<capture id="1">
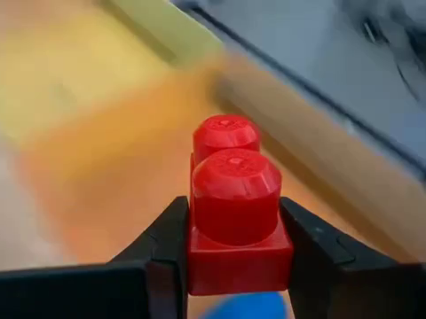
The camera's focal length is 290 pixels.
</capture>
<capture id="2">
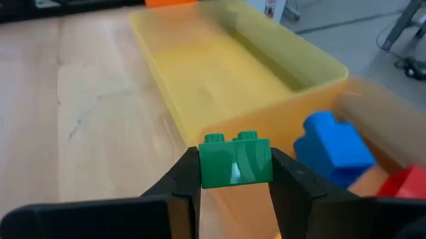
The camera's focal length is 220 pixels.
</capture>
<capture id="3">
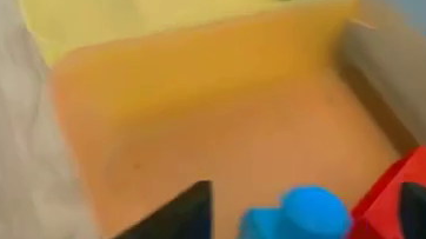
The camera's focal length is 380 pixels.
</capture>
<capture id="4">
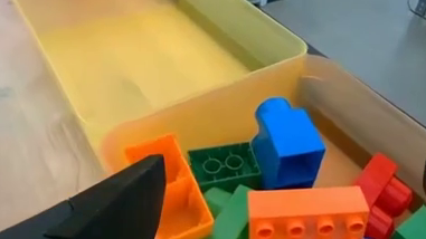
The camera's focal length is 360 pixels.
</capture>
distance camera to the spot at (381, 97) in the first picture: 156.9 cm.
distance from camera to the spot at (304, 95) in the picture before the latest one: 25.0 cm.
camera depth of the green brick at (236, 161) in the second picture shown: 9.7 cm.
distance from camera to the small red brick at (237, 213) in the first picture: 7.5 cm.
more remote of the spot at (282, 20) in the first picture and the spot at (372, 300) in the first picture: The spot at (282, 20) in the first picture.
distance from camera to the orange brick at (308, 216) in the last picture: 18.6 cm.
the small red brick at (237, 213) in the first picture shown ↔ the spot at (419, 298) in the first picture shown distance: 4.1 cm.
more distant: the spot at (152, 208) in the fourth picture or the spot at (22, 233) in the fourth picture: The spot at (152, 208) in the fourth picture.
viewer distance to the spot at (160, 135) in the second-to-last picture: 22.5 cm.
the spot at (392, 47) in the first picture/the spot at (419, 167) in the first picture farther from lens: The spot at (392, 47) in the first picture.
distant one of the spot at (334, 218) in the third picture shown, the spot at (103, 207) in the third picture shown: The spot at (103, 207) in the third picture shown.
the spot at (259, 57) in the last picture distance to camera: 35.8 cm.
